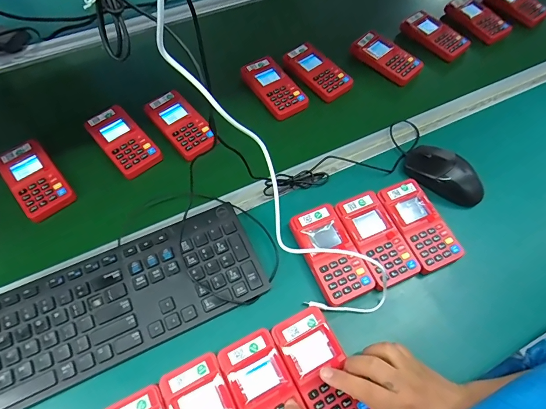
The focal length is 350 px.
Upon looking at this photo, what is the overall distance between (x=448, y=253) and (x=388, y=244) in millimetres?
73

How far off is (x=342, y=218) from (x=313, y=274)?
81 mm

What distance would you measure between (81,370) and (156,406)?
91 millimetres

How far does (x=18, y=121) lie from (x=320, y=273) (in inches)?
29.35

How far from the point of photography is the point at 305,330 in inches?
15.02

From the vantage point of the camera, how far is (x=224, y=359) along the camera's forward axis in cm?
36.8

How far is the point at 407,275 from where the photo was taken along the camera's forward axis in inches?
16.52

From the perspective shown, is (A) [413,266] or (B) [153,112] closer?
(A) [413,266]

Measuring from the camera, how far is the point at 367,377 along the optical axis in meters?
0.334

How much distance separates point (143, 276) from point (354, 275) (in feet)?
0.811

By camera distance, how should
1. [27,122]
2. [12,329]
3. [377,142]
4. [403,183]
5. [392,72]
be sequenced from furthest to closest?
1. [27,122]
2. [392,72]
3. [377,142]
4. [403,183]
5. [12,329]

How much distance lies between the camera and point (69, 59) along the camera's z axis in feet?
2.435

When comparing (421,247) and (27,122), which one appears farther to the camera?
(27,122)

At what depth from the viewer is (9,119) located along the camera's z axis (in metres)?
0.752

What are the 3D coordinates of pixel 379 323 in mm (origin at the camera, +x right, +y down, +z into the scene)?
(124, 140, 410)

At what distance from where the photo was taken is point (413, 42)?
2.176 feet

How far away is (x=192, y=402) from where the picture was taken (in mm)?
347

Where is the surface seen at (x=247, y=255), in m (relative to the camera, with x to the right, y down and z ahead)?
(-0.031, 0.062, 0.427)

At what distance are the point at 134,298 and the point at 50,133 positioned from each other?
586 mm

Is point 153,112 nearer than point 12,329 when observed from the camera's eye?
No

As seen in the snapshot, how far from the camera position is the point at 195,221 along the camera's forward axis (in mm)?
443

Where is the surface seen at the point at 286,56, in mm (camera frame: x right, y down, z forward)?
(24, -258, 610)

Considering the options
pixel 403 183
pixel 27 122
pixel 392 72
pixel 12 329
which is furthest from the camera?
pixel 27 122
